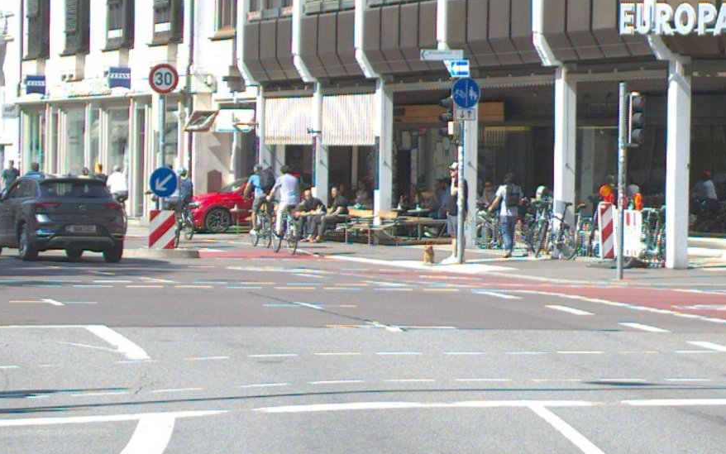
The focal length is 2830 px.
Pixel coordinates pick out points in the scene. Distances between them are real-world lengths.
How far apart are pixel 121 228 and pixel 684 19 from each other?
34.6 ft

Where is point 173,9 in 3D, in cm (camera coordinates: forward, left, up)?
(7883, 526, 599)

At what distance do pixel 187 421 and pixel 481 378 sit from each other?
5063mm

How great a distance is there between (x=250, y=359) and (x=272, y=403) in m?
4.86

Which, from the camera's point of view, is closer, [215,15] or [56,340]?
[56,340]

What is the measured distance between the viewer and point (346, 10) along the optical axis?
65.9m

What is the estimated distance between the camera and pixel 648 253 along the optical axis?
5108cm

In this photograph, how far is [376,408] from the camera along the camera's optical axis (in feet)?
68.1

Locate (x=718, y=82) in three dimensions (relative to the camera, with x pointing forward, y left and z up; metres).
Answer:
(50.42, -6.35, 2.56)

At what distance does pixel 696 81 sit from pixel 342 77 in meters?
17.8

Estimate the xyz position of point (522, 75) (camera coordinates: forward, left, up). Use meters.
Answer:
(57.78, -3.24, 3.07)

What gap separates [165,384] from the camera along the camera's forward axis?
23422 mm

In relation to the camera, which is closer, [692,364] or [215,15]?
[692,364]

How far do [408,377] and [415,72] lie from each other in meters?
39.6

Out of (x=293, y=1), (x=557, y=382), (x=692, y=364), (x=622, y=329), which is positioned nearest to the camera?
(x=557, y=382)

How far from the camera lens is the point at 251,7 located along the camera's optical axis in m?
73.4

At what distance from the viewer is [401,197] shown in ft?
230

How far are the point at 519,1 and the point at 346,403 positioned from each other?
117ft

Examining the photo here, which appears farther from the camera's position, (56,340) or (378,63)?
(378,63)

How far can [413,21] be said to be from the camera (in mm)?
61817

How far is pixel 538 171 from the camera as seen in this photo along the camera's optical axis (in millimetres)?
64146

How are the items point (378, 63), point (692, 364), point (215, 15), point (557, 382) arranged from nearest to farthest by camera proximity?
point (557, 382)
point (692, 364)
point (378, 63)
point (215, 15)

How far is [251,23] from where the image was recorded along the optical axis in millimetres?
73305
